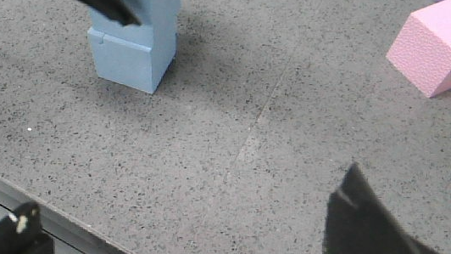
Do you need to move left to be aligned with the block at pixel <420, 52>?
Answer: no
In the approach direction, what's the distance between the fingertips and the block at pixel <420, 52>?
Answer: That'd be 290 millimeters.
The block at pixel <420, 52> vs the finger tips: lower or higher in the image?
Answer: The block at pixel <420, 52> is higher in the image.
